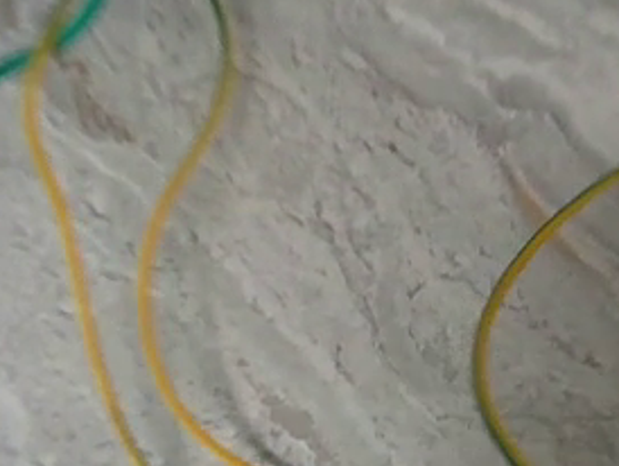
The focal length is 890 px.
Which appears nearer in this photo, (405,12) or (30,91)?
(405,12)

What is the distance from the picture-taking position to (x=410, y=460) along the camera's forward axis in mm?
149

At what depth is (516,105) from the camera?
148mm

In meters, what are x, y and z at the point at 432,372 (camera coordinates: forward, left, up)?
(0.149, -0.021, -0.024)

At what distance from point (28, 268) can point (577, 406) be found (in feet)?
0.367

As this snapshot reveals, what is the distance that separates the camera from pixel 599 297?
0.456ft

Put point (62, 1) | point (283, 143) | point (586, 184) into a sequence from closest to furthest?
point (586, 184), point (283, 143), point (62, 1)

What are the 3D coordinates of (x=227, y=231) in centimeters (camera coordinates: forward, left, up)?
(16.8, 1.5, 0.0)

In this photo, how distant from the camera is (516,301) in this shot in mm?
144

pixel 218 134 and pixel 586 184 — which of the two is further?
pixel 218 134

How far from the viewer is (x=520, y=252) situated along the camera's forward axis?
0.475ft

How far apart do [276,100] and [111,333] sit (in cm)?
5.5

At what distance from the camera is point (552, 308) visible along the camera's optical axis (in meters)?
0.142

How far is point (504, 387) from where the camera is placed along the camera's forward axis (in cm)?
14.4

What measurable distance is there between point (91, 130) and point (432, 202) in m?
0.073

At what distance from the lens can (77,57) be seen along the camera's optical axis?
18.6 cm

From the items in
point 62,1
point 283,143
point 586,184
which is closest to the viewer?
point 586,184

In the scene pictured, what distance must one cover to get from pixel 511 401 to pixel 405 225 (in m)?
0.035

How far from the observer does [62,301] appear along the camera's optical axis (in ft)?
0.595

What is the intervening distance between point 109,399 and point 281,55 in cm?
7.3

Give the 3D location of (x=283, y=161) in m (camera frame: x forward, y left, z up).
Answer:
(0.165, 0.004, 0.013)

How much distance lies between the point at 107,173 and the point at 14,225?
0.024 m
